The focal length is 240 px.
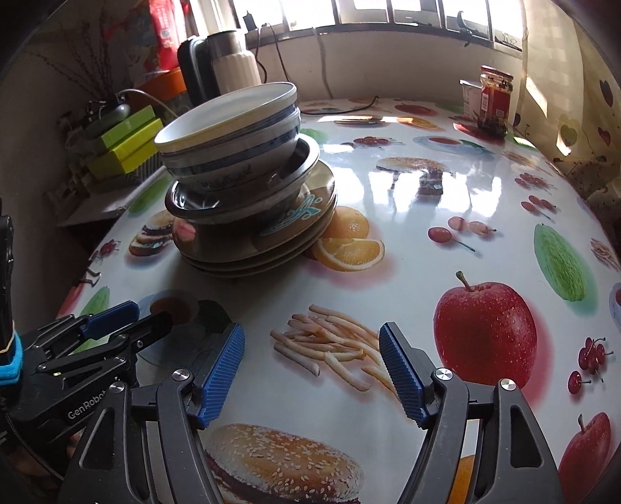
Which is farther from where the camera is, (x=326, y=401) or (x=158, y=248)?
(x=158, y=248)

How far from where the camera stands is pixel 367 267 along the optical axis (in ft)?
0.536

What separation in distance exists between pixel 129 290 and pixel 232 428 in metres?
0.179

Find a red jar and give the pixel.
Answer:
(495, 101)

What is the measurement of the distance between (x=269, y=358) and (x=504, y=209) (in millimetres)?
250

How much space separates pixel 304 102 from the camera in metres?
0.536

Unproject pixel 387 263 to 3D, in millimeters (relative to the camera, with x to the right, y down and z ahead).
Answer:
(55, 0, 163)

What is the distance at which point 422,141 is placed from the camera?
28.4 cm

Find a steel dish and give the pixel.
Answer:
[202,206]

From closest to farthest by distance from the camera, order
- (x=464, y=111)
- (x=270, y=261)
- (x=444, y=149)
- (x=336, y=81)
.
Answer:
1. (x=270, y=261)
2. (x=444, y=149)
3. (x=464, y=111)
4. (x=336, y=81)

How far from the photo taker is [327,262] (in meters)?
0.172

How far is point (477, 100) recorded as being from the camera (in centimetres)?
30.0

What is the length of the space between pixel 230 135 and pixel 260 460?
0.178m

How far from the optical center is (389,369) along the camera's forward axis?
0.098m

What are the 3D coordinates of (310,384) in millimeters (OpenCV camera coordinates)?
(0, 66, 120)

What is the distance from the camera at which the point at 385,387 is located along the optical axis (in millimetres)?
111

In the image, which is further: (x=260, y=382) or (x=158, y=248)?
(x=158, y=248)

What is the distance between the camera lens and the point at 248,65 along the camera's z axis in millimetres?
335

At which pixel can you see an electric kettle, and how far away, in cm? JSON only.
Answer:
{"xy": [229, 66], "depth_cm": 31.2}

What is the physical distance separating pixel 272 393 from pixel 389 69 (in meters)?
0.694
